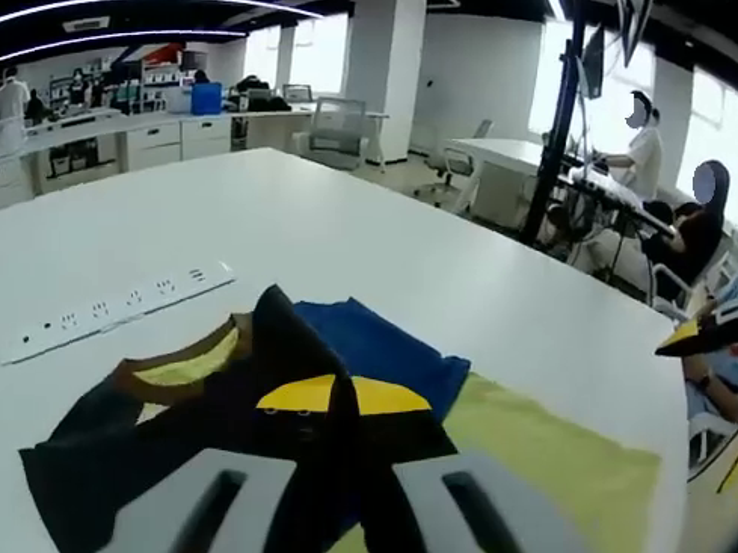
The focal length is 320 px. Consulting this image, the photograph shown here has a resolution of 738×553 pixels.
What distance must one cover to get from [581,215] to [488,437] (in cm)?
178.3

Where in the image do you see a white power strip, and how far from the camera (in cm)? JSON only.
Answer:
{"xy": [121, 304], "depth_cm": 26.5}

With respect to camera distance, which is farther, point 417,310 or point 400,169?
point 400,169

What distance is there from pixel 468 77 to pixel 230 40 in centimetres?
478.2

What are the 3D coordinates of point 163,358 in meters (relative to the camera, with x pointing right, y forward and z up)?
(-0.172, 0.225, -0.075)

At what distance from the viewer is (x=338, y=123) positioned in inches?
96.74

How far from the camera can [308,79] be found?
180.45 inches

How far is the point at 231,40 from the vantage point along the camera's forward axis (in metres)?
4.691

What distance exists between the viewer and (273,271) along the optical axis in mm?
366

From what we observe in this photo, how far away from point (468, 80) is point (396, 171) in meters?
1.764

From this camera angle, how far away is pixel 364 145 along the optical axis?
2.560 m

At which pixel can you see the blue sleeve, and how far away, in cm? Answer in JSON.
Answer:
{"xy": [378, 349], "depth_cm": 27.4}

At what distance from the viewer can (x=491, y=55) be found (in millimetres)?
3328

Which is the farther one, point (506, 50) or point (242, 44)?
point (242, 44)

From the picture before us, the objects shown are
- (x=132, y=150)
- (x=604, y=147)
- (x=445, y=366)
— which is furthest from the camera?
(x=604, y=147)

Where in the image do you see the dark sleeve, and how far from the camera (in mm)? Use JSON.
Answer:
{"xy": [127, 447], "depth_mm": 149}

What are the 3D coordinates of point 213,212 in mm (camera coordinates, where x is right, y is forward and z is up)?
(-257, 476, 103)

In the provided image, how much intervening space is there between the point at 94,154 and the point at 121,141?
2.417 m

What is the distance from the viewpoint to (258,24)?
15.002ft

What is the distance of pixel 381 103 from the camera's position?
3.590m
